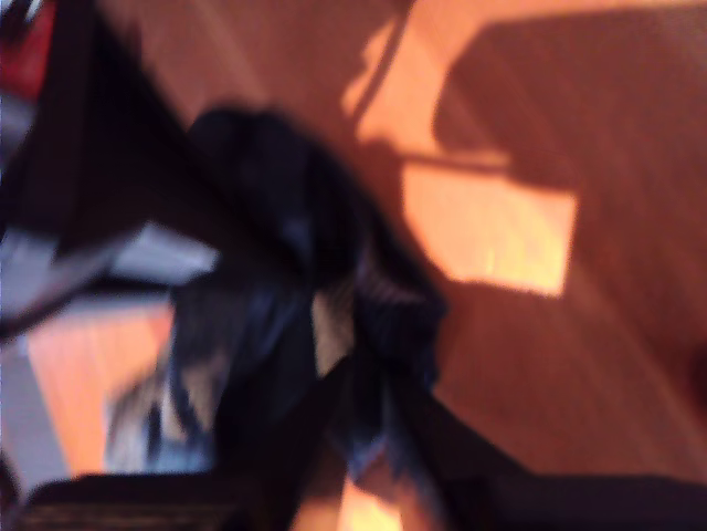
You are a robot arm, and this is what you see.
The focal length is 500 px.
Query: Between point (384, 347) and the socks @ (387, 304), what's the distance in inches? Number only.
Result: 0.4
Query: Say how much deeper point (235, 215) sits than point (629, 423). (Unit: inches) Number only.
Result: 1.0
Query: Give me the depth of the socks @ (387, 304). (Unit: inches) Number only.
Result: 5.2
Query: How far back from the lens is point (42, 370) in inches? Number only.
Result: 9.1
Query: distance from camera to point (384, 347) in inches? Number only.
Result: 5.2
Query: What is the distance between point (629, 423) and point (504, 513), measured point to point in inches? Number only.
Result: 2.6
